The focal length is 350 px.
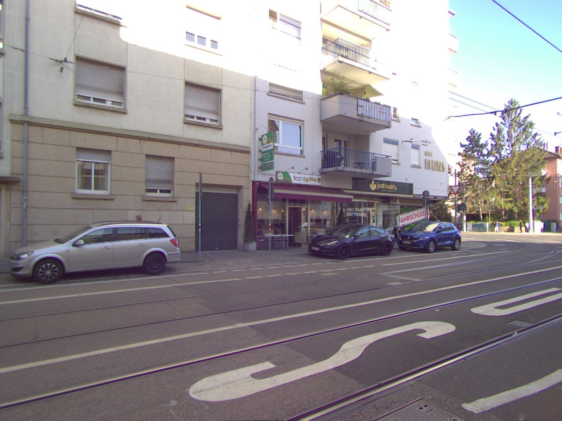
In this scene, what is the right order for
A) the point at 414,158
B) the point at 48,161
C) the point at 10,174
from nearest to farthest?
the point at 10,174, the point at 48,161, the point at 414,158

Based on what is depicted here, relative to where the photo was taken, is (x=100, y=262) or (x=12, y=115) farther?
(x=12, y=115)

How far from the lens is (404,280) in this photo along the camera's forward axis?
8580 millimetres

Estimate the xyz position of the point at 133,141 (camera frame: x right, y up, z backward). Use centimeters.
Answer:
(-586, 262, -1346)

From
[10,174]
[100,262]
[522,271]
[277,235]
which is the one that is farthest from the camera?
[277,235]

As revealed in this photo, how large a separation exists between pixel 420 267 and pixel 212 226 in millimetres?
9012

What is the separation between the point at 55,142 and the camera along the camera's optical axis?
39.0ft

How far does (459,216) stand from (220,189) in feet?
179

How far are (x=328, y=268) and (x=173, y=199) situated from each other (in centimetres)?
737

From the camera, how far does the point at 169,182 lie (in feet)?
47.4

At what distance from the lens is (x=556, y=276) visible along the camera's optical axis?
9320mm

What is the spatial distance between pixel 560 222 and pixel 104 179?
73.2 meters

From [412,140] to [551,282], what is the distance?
1742 centimetres

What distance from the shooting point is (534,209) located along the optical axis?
203 ft

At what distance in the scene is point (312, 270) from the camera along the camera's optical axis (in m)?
10.1

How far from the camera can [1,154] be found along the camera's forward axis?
36.0 ft

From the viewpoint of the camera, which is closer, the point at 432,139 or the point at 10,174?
the point at 10,174

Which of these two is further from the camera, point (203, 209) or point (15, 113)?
point (203, 209)

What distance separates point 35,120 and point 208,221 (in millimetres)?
7454

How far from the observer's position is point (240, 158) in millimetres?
16313

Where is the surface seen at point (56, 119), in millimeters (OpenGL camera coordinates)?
(-7897, 3075, -11825)

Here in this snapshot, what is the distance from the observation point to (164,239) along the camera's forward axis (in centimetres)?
1031

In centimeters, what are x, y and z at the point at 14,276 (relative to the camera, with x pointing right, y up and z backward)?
(-700, -168, -874)
